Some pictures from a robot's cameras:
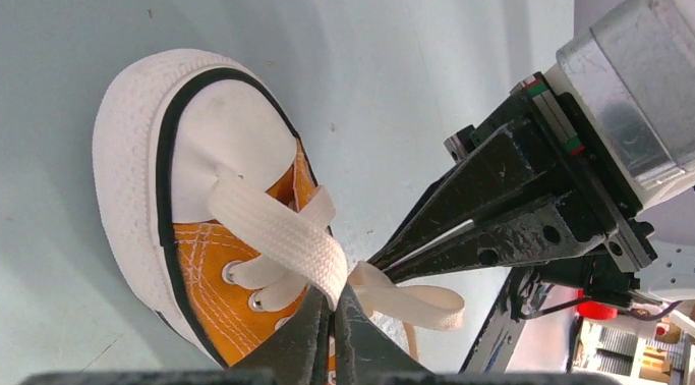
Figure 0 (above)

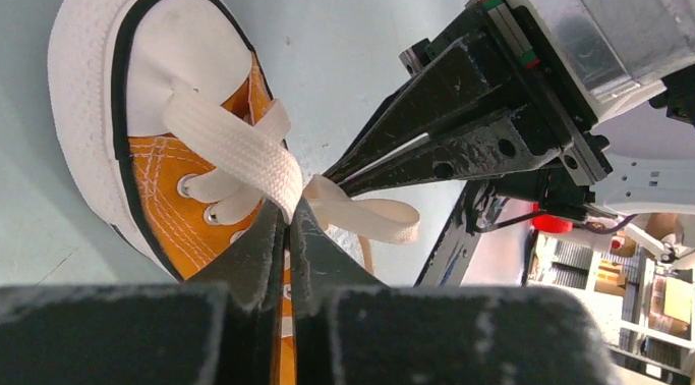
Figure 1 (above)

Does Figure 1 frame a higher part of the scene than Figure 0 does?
no
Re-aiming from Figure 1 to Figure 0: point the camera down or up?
up
